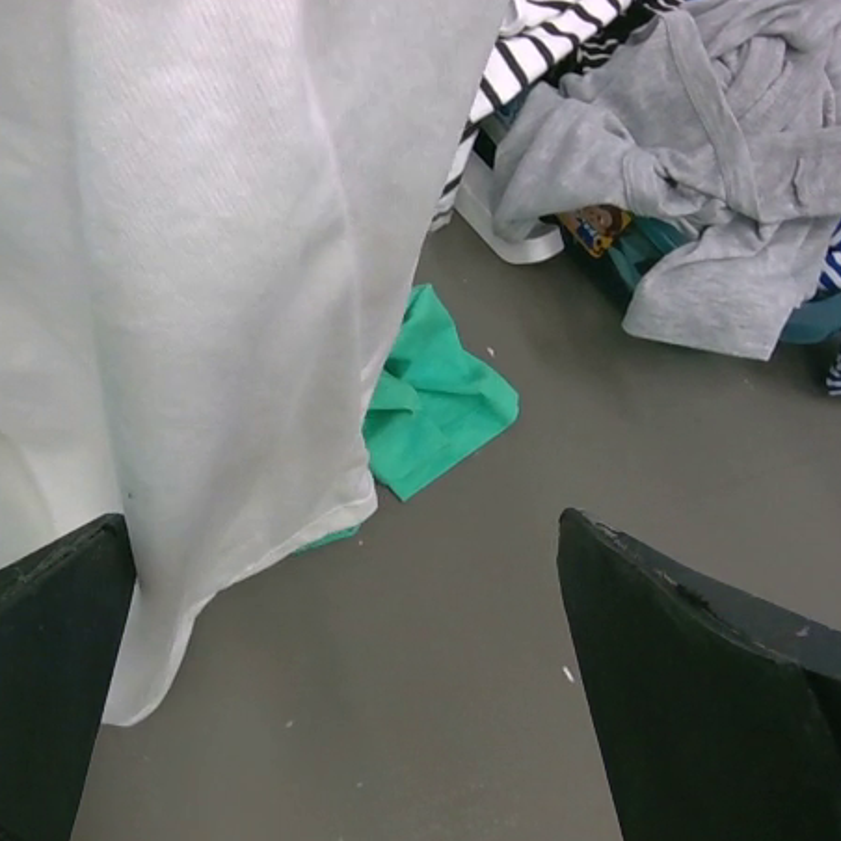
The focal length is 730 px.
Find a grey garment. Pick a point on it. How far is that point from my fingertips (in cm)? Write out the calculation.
Where the fingertips would meet: pixel (343, 528), depth ≈ 14.9 cm
Grey garment: pixel (741, 121), depth ≈ 37.8 cm
Forward = object depth − fingertip depth = 37.8 − 14.9 = 22.9 cm
Right of the fingertips ≈ 21.1 cm
Down from the fingertips ≈ -18.4 cm
Total distance = √(forward² + right² + down²) = √(22.9² + 21.1² + (-18.4)²) = 36.2 cm
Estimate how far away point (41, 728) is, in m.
0.104
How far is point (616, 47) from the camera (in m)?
0.412
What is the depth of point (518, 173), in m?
0.402
